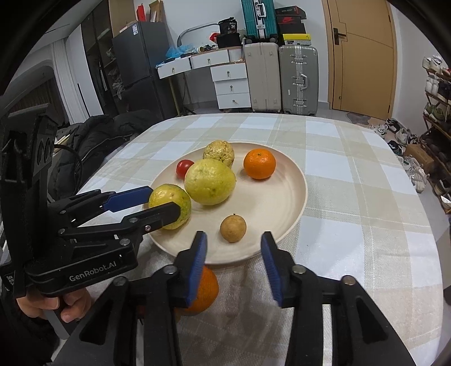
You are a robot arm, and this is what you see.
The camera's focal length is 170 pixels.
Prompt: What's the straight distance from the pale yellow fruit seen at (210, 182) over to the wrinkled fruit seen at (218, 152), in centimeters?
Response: 6.8 cm

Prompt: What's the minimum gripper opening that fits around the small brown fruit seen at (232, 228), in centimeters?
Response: 2.9 cm

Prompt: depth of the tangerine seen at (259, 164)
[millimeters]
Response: 228 mm

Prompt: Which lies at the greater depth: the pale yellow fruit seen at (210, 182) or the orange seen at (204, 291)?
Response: The pale yellow fruit

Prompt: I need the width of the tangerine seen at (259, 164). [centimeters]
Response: 4.5 cm

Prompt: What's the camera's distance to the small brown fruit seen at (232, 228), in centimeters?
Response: 16.9 cm

